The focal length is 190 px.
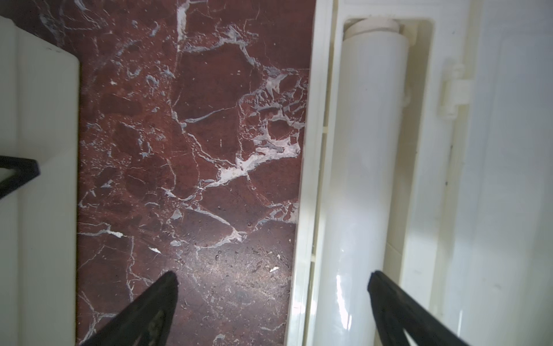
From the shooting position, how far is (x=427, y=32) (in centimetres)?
12.0

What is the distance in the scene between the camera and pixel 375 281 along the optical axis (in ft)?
0.289

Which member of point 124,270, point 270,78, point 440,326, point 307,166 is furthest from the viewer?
point 124,270

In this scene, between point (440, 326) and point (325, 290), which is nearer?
point (440, 326)

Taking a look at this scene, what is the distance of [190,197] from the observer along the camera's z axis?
0.224 meters

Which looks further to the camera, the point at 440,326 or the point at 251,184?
the point at 251,184

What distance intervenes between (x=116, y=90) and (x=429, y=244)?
329mm

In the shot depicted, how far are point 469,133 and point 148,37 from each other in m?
0.301

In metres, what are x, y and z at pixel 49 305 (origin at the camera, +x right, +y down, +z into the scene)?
(-0.252, 0.143, 0.220)

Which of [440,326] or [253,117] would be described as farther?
[253,117]

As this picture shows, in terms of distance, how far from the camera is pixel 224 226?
0.222m

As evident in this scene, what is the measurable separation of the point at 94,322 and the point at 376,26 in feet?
1.353

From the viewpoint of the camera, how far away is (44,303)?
215 mm

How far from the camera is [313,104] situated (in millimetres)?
122

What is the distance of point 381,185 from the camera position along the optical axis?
13.4cm

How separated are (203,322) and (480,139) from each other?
0.986ft

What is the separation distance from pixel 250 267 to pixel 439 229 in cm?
17.7

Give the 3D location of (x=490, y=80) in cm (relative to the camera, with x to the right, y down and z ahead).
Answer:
(12.8, -4.9, 11.3)

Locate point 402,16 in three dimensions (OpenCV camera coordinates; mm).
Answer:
(79, -87, 117)

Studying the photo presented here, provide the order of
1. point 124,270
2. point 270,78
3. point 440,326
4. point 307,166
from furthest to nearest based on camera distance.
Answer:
1. point 124,270
2. point 270,78
3. point 307,166
4. point 440,326

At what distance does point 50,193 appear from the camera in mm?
212

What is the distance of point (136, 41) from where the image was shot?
22.0 cm
